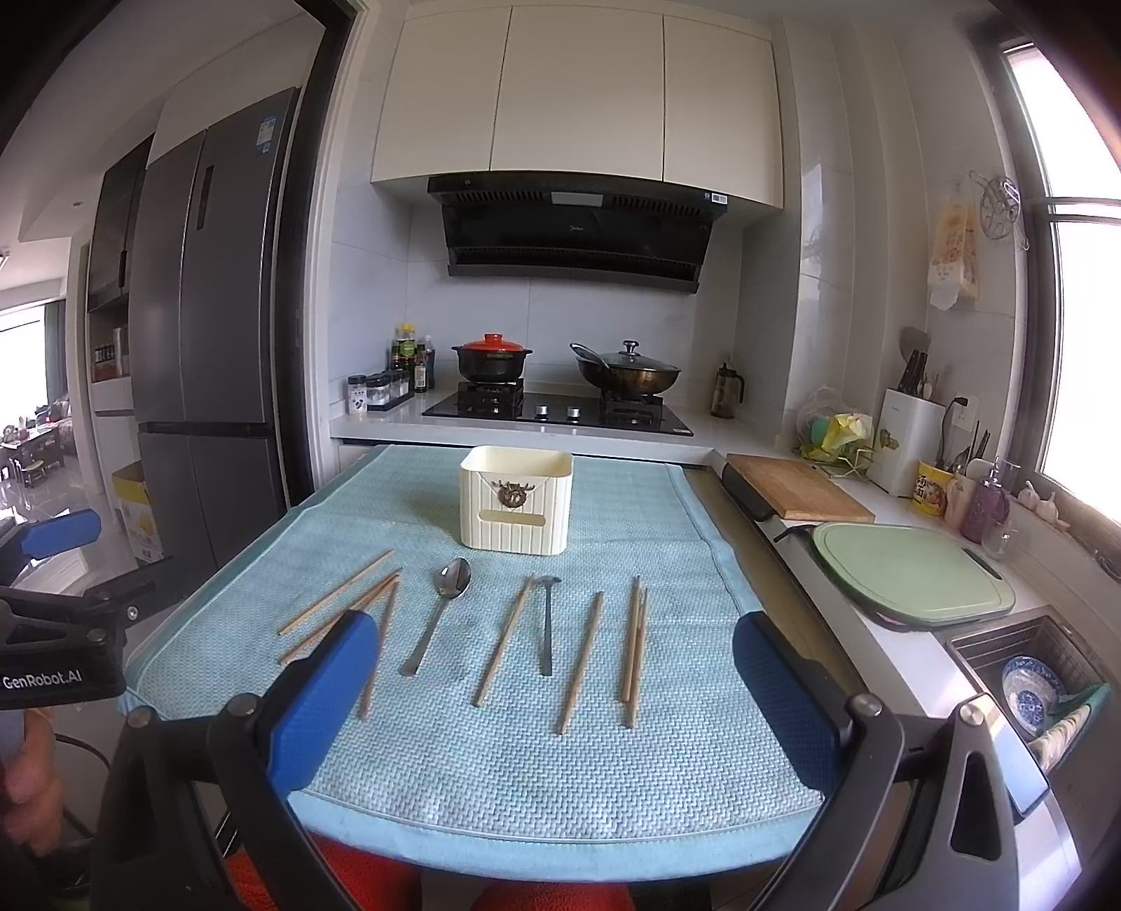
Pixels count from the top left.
**Question:** To reach the green cutting board near (909, 574), does the red-lidded pot near (492, 359) need to go left or right, judging by the image?
**Answer:** right

**Question:** which way does the green cutting board near (909, 574) move in the image to get to the red-lidded pot near (492, 359), up or down?
**Answer:** up

**Question:** With the grey fridge near (219, 488) as reference, answer right or left: where is the green cutting board near (909, 574) in the image?
**Answer:** right

